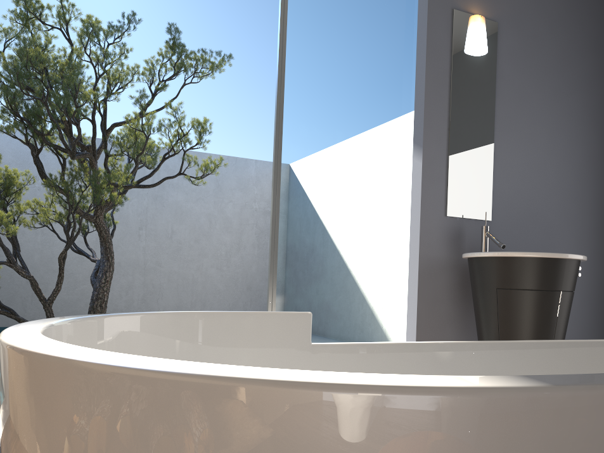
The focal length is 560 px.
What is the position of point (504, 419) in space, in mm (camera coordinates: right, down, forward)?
(149, 142, 400)

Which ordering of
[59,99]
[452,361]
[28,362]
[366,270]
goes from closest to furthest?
[28,362], [452,361], [366,270], [59,99]

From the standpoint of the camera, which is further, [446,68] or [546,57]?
[546,57]

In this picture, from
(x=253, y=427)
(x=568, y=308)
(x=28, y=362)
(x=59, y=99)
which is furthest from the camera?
(x=59, y=99)

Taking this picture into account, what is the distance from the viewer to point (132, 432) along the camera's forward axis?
431mm

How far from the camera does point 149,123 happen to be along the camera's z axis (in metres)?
4.67

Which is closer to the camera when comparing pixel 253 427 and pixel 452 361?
pixel 253 427

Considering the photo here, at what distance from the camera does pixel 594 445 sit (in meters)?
0.42

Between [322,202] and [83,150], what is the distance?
3.20m

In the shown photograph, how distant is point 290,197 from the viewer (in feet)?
10.2

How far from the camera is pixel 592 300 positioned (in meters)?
3.90

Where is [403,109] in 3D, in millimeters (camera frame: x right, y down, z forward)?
(618, -706, 3469)

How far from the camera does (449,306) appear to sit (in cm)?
338

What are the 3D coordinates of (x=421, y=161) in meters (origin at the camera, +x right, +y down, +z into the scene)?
(0.71, -0.39, 3.36)

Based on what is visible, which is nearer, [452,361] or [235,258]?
[452,361]

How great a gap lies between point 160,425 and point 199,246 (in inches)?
337

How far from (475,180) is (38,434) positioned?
3323mm

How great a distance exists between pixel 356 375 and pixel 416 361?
101 cm

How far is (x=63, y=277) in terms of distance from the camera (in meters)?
5.22

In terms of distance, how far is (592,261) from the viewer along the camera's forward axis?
3924 millimetres

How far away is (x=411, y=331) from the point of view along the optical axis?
330 centimetres

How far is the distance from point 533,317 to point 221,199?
266 inches

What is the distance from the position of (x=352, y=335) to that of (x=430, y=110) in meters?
1.42
